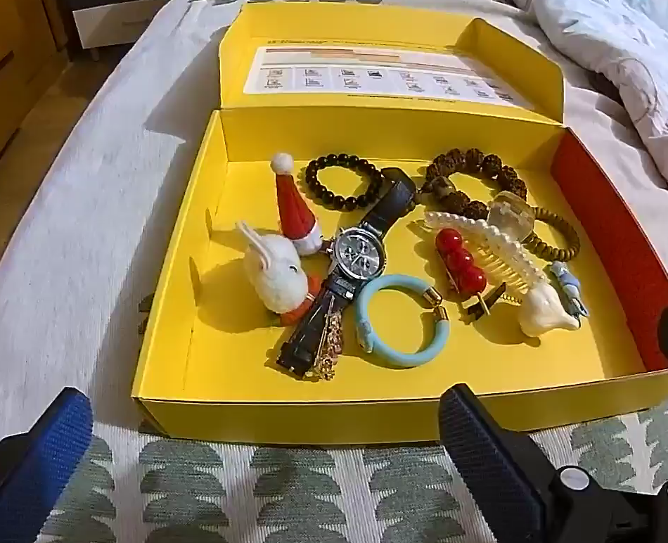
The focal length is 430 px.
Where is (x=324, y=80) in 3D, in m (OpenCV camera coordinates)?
(-0.004, -0.180, 0.385)

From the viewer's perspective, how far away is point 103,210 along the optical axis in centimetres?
32.0

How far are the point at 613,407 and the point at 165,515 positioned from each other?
0.879 feet

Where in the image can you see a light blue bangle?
(403, 327)

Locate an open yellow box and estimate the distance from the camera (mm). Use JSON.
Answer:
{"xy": [227, 415], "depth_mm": 190}

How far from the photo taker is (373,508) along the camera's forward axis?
21.3 cm

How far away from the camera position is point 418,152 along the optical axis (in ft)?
1.242

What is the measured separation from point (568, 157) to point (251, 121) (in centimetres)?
29.5

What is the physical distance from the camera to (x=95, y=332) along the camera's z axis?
250mm

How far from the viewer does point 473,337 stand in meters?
0.264

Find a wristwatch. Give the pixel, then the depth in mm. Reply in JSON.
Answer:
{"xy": [357, 253], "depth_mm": 287}

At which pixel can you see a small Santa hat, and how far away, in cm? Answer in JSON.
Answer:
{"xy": [297, 214], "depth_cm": 28.1}

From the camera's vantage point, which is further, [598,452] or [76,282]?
[76,282]

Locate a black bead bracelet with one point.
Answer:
(339, 183)

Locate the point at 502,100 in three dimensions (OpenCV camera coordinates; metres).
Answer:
(0.173, -0.165, 0.387)

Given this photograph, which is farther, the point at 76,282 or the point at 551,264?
the point at 551,264

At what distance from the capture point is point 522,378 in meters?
0.247

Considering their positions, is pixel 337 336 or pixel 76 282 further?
pixel 76 282

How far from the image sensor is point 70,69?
1317 mm

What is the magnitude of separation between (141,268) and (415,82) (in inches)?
12.16

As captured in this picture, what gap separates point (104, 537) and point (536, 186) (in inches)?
17.04

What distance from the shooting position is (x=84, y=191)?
0.340m

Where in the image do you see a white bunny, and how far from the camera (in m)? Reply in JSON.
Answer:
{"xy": [276, 271], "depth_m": 0.238}
